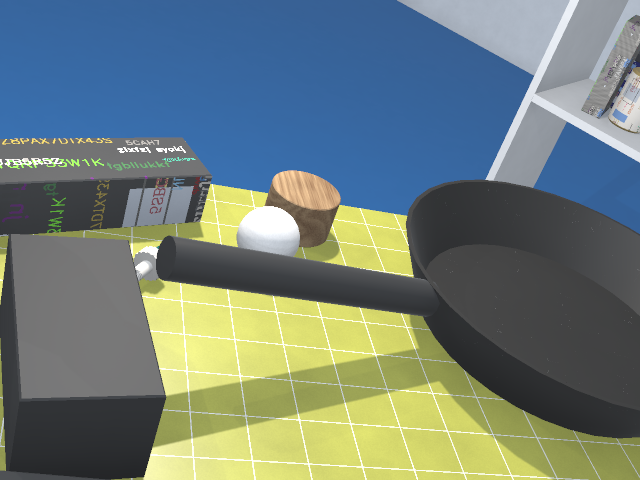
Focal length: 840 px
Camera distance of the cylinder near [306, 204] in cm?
55.2
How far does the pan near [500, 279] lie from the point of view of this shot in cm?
60.3
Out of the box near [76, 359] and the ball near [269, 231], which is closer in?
box
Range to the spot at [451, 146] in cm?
293.4
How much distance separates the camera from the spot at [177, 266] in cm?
39.5
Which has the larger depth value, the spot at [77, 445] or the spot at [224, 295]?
spot at [224, 295]
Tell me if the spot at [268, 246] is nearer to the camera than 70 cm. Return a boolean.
True
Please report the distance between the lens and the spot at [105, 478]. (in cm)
36.6
